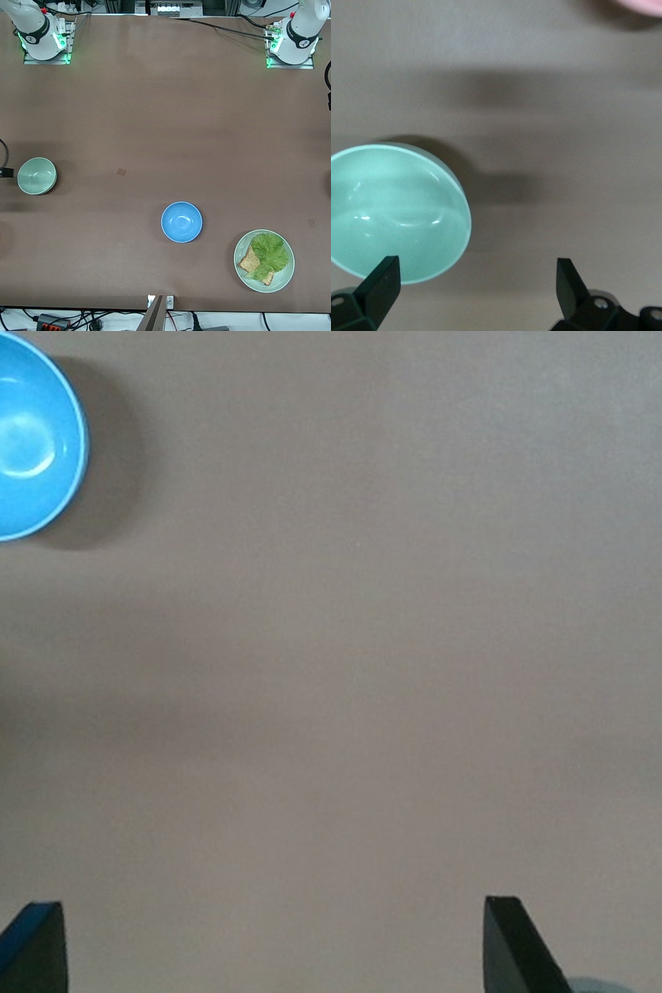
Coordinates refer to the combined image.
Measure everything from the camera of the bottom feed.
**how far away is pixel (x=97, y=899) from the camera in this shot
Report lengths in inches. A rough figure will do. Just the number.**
23

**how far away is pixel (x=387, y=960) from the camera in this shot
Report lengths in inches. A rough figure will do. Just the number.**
24

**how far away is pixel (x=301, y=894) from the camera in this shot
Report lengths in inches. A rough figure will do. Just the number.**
23

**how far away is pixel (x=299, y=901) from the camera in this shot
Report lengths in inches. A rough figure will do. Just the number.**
23

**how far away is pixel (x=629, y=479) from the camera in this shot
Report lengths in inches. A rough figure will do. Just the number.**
20

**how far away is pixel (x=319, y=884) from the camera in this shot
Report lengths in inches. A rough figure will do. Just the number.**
23

